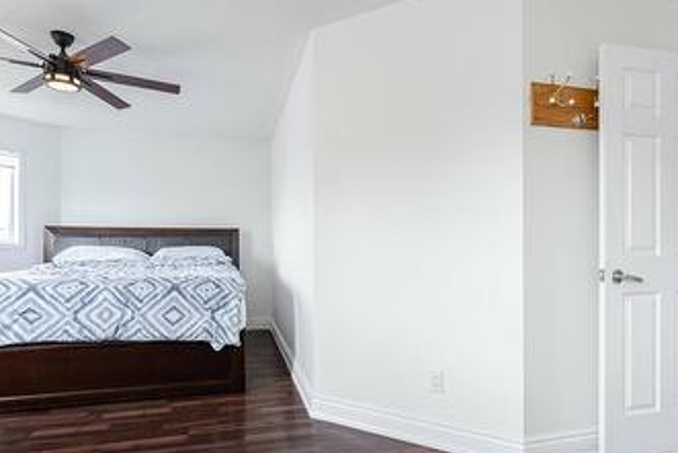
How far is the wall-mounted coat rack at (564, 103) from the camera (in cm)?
222.9
